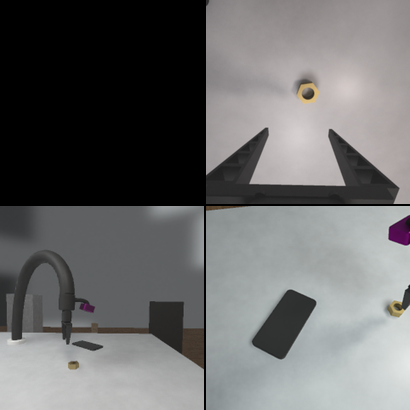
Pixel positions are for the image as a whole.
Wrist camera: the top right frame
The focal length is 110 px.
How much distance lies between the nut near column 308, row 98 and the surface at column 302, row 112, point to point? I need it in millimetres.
34 mm
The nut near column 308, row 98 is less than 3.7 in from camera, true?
Nope
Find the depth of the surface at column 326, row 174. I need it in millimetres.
268 mm
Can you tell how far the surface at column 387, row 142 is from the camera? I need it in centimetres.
25 cm
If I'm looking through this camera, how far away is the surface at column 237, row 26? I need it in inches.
6 in
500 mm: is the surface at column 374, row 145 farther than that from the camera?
Nope
